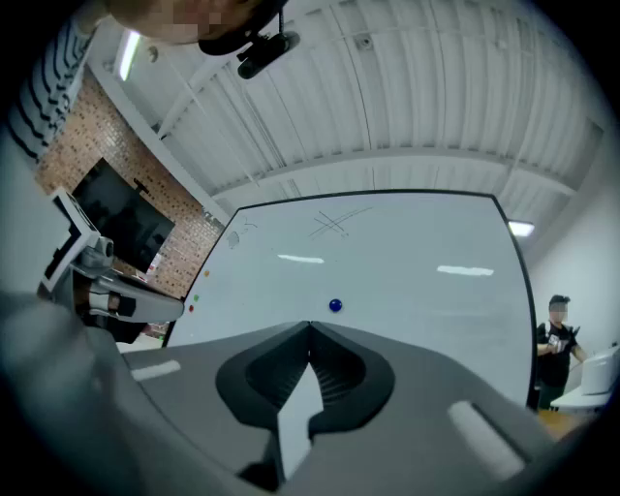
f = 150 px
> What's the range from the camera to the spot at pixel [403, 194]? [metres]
The camera is 0.439 m from the spot at pixel [403, 194].
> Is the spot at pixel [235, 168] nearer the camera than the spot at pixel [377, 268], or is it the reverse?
The spot at pixel [377, 268] is closest.
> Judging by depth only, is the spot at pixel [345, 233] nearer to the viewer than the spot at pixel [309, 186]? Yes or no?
Yes.
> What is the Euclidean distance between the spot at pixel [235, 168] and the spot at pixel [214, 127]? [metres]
The distance is about 0.628 m.
